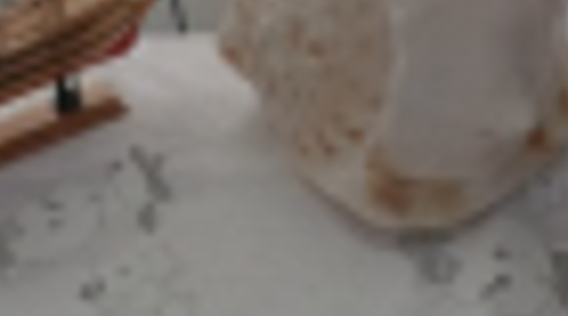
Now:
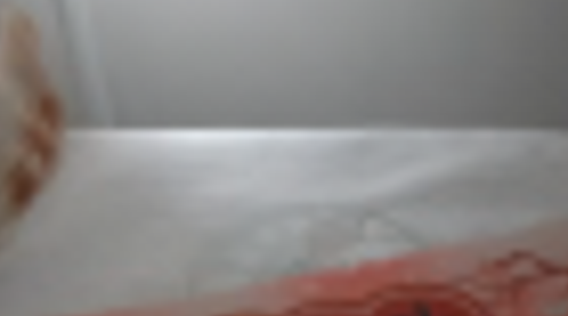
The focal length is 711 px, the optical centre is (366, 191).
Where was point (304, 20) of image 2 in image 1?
out of view
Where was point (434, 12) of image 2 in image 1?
out of view
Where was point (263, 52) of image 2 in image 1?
hidden
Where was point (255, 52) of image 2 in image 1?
hidden
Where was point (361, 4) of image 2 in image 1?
out of view
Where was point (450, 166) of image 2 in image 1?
out of view
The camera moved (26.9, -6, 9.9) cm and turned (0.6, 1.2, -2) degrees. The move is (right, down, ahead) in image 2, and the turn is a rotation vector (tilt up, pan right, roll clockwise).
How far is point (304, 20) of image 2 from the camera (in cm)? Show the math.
In image 1: out of view, so can't triangulate
Estimated depth ≈ 53.9 cm
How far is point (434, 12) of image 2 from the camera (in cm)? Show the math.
In image 1: out of view, so can't triangulate
Estimated depth ≈ 52.7 cm
